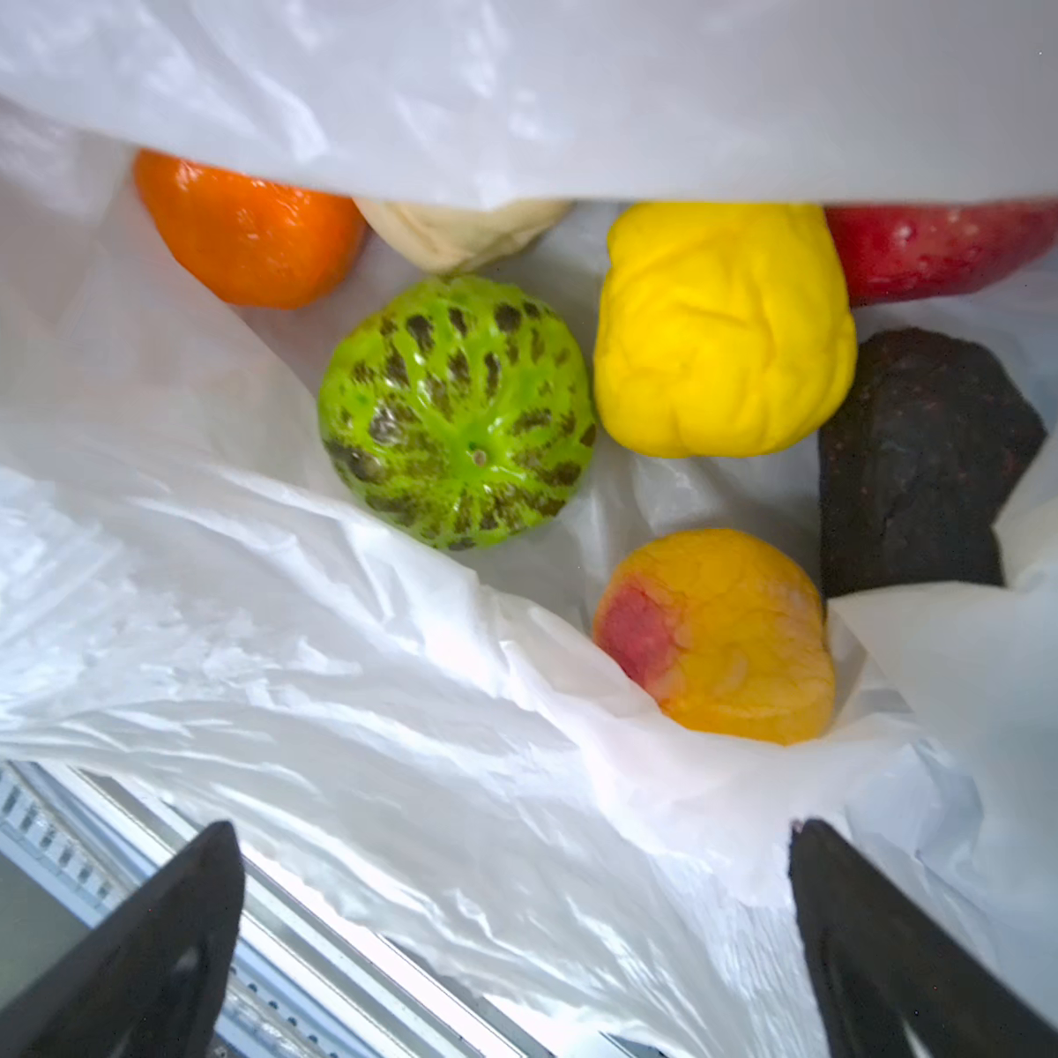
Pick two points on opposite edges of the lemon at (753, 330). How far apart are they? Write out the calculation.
Real size ≈ 6.1 cm
Edges: (598, 330), (855, 330)
Size in the image = 855 − 598 = 257 px
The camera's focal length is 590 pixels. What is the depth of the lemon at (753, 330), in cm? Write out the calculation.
Distance from the camera = focal length × real size / size in the image = 590 × 6.1 / 257 = 14.0 cm
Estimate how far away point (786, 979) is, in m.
0.204
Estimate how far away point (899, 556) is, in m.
0.141
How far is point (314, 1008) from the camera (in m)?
0.242
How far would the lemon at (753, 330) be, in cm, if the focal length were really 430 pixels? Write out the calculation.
Distance from the camera = focal length × real size / size in the image = 430 × 6.1 / 257 = 10.2 cm
